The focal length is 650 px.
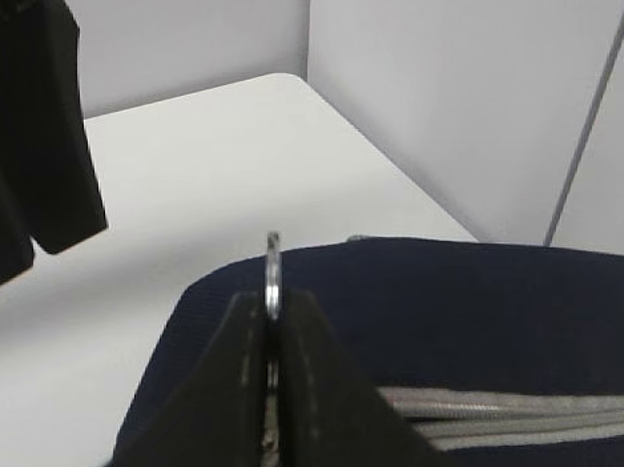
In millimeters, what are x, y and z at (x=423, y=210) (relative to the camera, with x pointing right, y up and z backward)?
(102, 21, -606)

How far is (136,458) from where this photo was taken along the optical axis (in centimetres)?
7.0

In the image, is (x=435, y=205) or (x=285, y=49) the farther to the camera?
(x=285, y=49)

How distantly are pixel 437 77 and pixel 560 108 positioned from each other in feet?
0.473

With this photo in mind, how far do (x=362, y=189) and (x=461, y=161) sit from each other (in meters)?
0.098

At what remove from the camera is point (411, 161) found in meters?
0.659

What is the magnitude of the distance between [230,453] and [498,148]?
0.494 metres

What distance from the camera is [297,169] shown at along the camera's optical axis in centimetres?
65.4

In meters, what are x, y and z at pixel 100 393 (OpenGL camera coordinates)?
(-0.146, -0.110, -0.452)

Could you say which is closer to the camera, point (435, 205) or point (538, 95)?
point (538, 95)

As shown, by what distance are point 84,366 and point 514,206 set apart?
1.153ft

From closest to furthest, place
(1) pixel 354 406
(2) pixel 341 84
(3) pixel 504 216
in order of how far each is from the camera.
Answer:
(1) pixel 354 406, (3) pixel 504 216, (2) pixel 341 84

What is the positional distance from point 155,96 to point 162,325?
356 mm

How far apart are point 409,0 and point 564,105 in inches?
7.84

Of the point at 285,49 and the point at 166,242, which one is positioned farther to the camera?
the point at 285,49

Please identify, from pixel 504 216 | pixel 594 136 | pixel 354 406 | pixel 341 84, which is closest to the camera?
pixel 354 406

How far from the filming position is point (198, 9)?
2.339 ft

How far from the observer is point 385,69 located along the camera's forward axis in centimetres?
65.5

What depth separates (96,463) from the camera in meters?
0.414

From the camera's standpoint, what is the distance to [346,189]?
63.0cm

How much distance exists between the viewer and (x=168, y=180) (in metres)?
0.639

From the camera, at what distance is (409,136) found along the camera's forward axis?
0.648 m

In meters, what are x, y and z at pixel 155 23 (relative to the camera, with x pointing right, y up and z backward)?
(-0.172, 0.231, -0.699)
